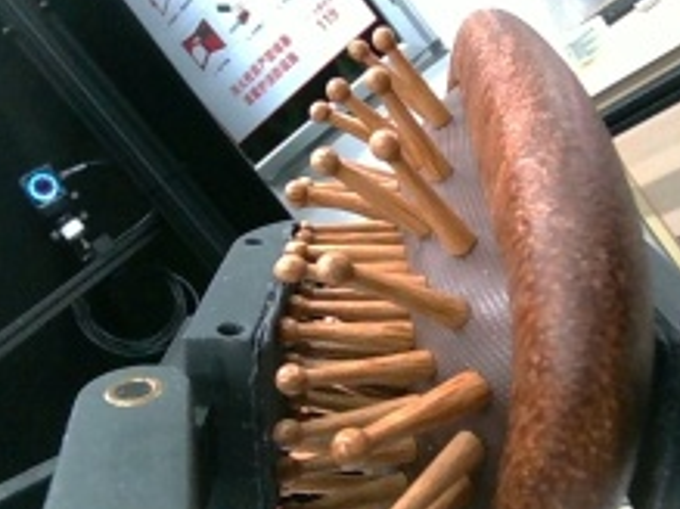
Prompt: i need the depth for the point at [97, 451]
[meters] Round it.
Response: 0.07m

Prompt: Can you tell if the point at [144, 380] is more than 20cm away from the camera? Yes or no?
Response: no

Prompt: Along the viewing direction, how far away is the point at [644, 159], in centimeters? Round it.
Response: 129cm

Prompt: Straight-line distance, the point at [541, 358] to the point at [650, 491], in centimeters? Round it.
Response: 3cm

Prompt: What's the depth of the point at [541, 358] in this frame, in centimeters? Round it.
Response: 6cm

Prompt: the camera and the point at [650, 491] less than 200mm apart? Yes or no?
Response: yes

